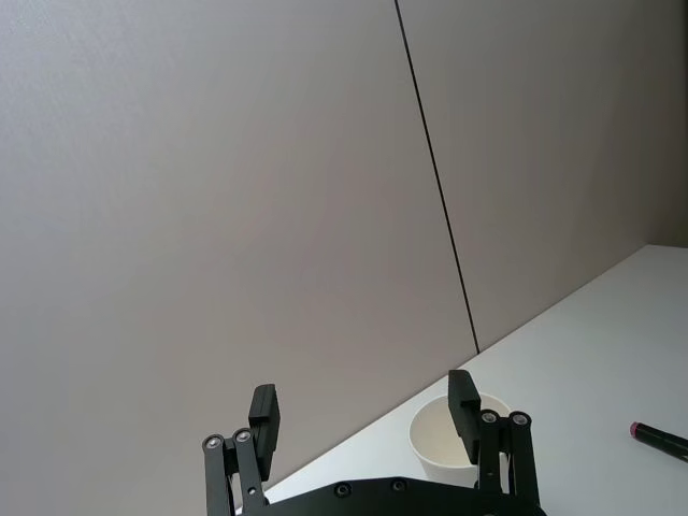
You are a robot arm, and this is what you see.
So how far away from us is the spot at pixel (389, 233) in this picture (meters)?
0.522 m.
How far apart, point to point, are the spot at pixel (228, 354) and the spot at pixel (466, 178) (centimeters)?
37.0 cm.
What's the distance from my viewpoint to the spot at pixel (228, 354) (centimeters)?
44.9 cm.
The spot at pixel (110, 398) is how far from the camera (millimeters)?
399 mm.
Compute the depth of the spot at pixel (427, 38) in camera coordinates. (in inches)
20.0 in.
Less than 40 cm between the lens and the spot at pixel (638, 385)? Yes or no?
No.
